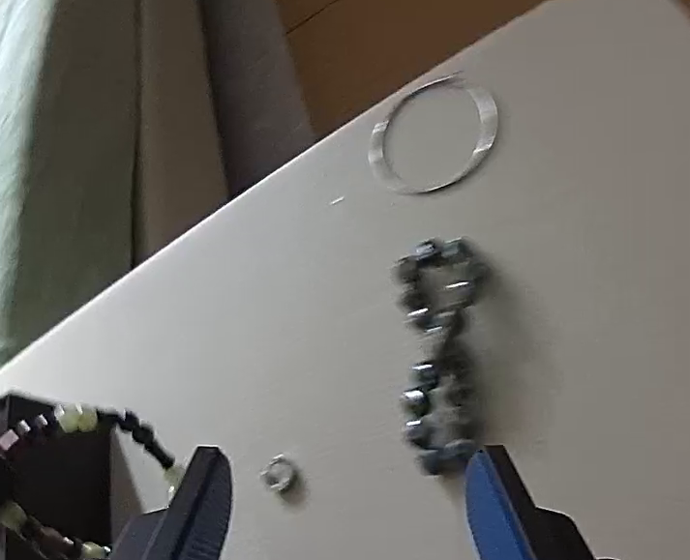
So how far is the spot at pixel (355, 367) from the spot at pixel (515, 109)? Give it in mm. Best guess: 108 millimetres.
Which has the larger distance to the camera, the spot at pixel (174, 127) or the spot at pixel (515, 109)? The spot at pixel (174, 127) is farther.
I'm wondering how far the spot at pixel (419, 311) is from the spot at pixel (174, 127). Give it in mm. I'd say 654 millimetres.
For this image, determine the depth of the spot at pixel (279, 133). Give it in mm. About 943 millimetres from the camera.
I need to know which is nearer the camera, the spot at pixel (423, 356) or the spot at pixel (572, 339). The spot at pixel (572, 339) is in front.
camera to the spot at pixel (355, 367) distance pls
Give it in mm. That's 205 millimetres.
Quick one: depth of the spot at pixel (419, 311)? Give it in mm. 193 millimetres or so.
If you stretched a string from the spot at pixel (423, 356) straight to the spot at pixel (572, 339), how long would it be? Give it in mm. I'd say 49 millimetres.
